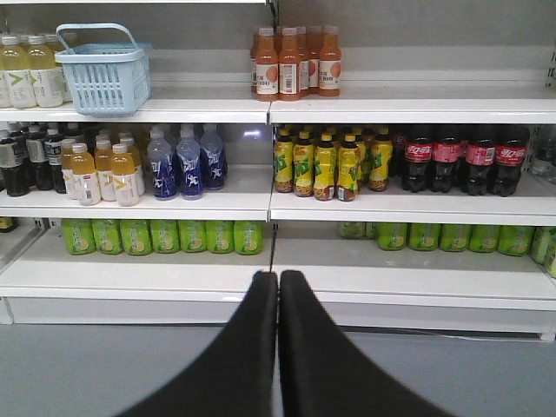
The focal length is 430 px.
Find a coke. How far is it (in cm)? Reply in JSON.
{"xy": [420, 143], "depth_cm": 130.0}
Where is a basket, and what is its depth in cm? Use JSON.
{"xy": [107, 74], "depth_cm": 106.3}
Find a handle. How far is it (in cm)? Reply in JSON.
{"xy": [66, 26], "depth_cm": 102.9}
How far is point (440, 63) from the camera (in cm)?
139.7
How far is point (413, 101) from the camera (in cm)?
122.4
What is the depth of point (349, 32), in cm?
138.3
